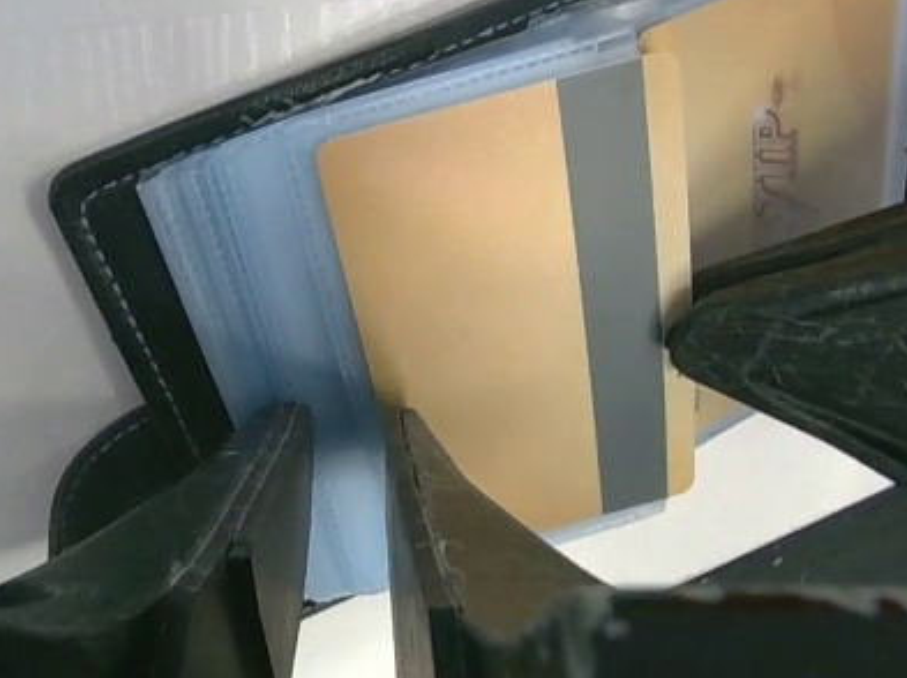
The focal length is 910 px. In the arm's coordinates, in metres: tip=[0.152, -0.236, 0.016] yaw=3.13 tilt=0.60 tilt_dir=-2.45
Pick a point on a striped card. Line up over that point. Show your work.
Striped card: pixel (485, 335)
Where the gripper would land: (340, 415)
Offset right in the image ≈ 0.024 m
Offset up in the image ≈ 0.011 m
Image right, in the arm's axes = (cos(yaw), sin(yaw)) = (cos(3.13), sin(3.13)) = (-1.000, 0.012)
Image up, in the arm's axes = (-sin(yaw), cos(yaw)) = (-0.012, -1.000)
Move = offset right × image right + offset up × image up = 0.024 × (-1.000, 0.012) + 0.011 × (-0.012, -1.000) = (-0.024, -0.011) m
New position = tip + move = (0.152, -0.236) + (-0.024, -0.011) = (0.128, -0.247) m
Distance to move = √((-0.024)² + (-0.011)²) = 0.026 m
Lined up to begin with (within 0.02 m)? 0.026 ≥ 0.02, so no
